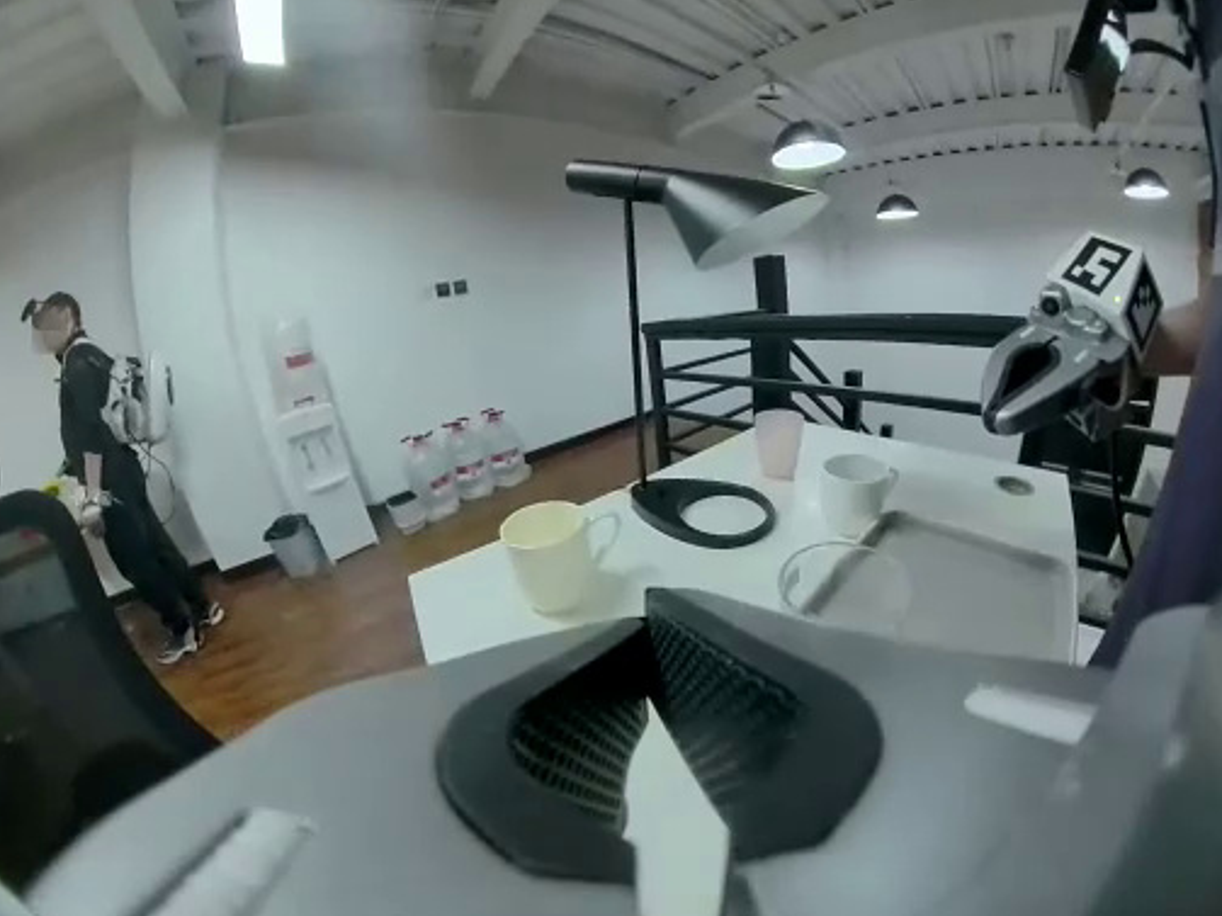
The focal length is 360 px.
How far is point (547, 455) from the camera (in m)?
2.692
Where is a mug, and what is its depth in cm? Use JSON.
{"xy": [550, 555], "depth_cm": 32.4}
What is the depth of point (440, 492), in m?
2.065
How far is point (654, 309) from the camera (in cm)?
300.4
